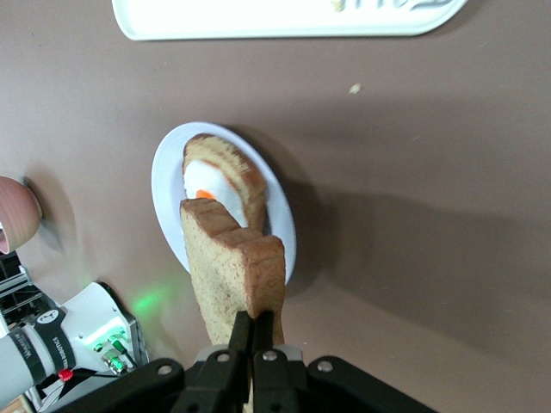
Input: depth check: the slice @ x=237, y=267 vs the plate @ x=169, y=184, which is farther
Output: the plate
Input: I want to know how far the plate @ x=169, y=184 is from the slice @ x=237, y=267.
Output: approx. 0.290 m
Input: So how far is the spot at x=335, y=366 from the spot at x=39, y=239?
Output: approx. 1.080 m
Input: Between the spot at x=373, y=194 and the spot at x=294, y=141, what's the distance?
Output: approx. 0.090 m
Input: For the spot at x=428, y=114 and the spot at x=335, y=366, which is farther from the camera?
Output: the spot at x=428, y=114
Input: Guess how far the spot at x=39, y=239 is from the lens.
Output: approx. 0.934 m
